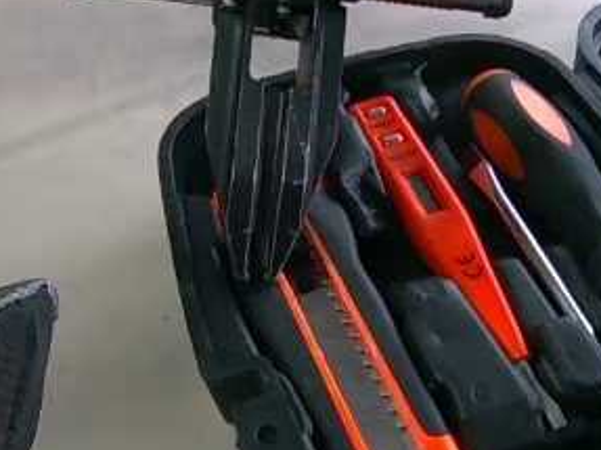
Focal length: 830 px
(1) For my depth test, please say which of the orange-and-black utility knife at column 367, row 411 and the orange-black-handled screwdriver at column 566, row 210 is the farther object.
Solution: orange-black-handled screwdriver
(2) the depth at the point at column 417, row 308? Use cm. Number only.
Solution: 21.7
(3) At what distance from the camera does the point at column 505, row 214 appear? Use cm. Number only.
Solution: 24.3
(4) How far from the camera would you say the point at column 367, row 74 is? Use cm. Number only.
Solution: 27.3
